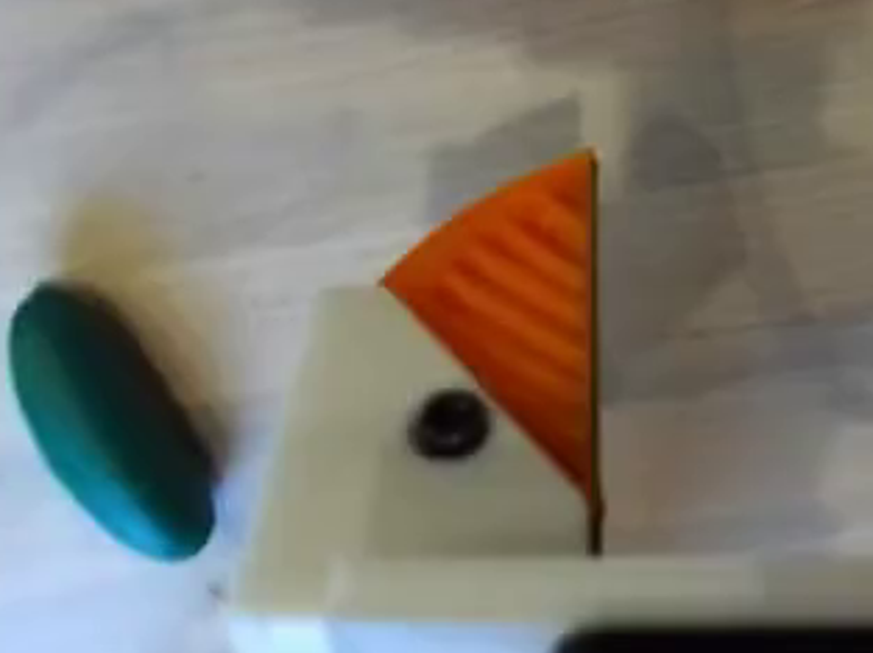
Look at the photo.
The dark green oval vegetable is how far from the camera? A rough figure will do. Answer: 29 centimeters
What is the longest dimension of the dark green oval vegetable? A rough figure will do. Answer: 9 centimeters
